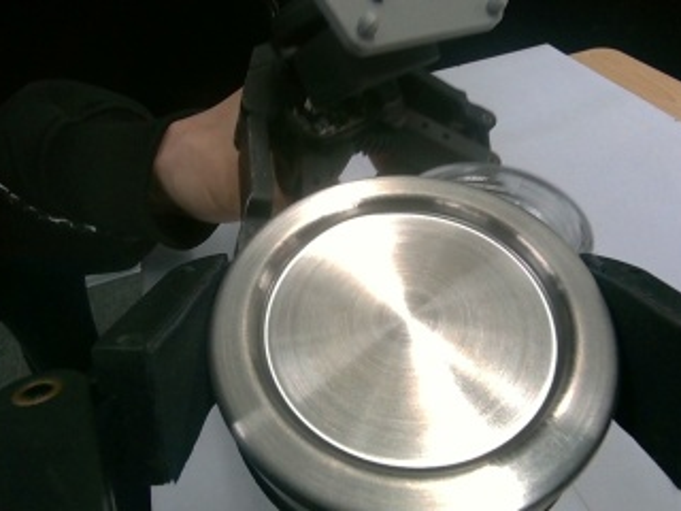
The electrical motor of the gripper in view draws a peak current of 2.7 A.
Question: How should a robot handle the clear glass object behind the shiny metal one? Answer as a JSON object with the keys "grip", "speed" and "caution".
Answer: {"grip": "gentle but secure", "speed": "slow", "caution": "glass can break if squeezed or knocked"}

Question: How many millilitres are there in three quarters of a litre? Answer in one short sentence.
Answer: There are 750 millilitres in three quarters of a litre.

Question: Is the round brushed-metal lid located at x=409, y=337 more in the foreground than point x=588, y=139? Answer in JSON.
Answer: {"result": true}

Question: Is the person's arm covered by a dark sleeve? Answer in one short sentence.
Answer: Yes, the arm is in a dark sleeve.

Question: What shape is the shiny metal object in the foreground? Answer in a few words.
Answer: Round, like a disc

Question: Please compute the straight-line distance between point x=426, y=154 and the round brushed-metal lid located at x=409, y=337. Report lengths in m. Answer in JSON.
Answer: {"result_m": 0.129}

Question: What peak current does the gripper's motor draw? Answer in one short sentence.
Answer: The gripper's motor draws a peak current of 2.7 A.

